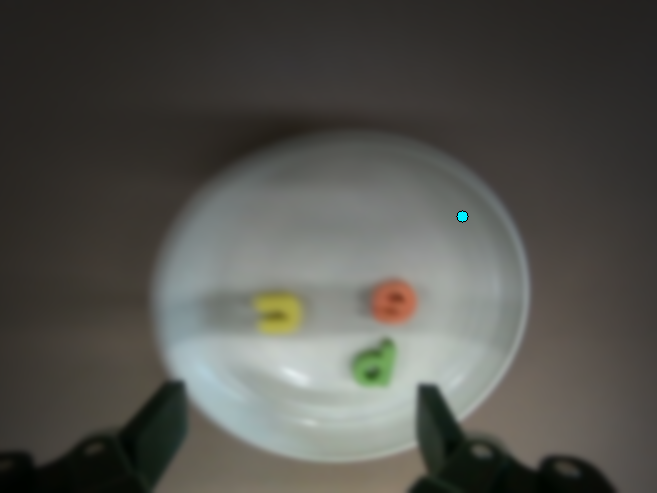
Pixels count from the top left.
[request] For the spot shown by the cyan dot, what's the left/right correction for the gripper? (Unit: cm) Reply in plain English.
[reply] Roughly 8.2 cm right for the spot shown by the cyan dot.
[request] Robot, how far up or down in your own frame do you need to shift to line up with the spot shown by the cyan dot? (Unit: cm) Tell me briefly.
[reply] Around 7.1 cm up, I think.
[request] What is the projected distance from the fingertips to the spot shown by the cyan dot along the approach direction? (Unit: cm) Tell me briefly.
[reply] Something like 5.6 cm.
